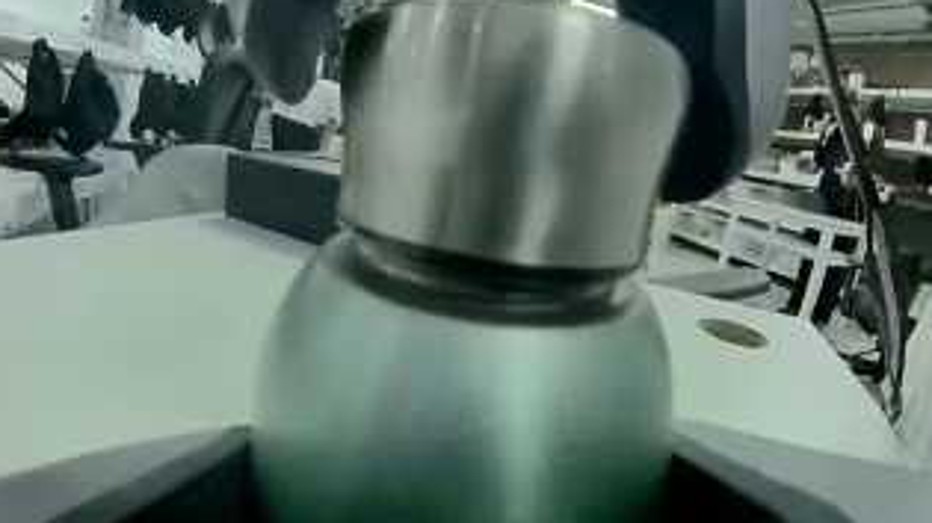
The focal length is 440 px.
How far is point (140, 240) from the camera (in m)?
0.342
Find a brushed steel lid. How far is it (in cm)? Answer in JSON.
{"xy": [513, 125], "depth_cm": 6.2}
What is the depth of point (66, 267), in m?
0.257
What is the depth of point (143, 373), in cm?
17.2
